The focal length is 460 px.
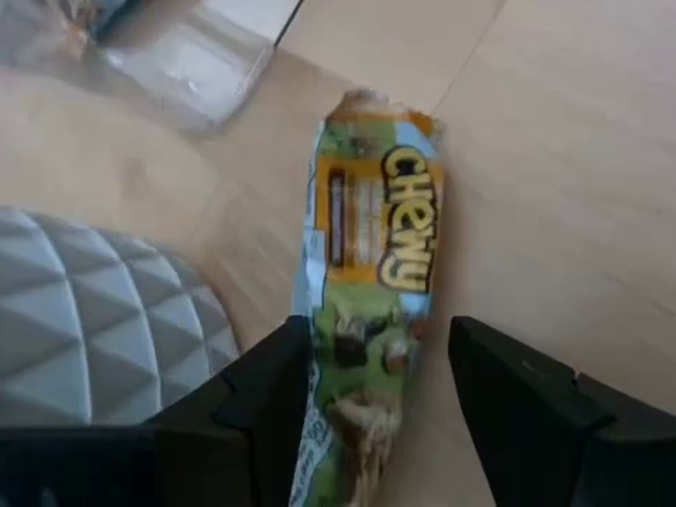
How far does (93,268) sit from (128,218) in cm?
8.1

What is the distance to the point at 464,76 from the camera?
122 mm

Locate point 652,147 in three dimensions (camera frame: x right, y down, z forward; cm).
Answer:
(6.7, -2.3, 9.7)

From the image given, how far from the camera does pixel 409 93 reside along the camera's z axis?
0.13 metres

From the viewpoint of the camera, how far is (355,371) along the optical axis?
0.10 meters

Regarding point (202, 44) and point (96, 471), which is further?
point (202, 44)

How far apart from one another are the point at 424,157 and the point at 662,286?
0.06m

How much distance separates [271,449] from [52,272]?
3.02 inches

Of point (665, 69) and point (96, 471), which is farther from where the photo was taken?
point (665, 69)

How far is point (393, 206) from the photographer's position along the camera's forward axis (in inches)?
4.29

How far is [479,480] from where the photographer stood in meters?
0.10

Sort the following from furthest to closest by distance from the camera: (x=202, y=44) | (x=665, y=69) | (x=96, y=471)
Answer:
1. (x=202, y=44)
2. (x=665, y=69)
3. (x=96, y=471)

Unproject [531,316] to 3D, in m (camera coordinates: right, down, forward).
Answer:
(0.045, 0.014, 0.105)

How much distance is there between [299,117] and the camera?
151 mm

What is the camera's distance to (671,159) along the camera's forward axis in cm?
9.5

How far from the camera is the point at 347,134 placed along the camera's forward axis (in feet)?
0.37

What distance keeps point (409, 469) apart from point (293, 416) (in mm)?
48

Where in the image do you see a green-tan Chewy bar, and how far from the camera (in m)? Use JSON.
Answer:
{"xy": [371, 268], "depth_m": 0.108}
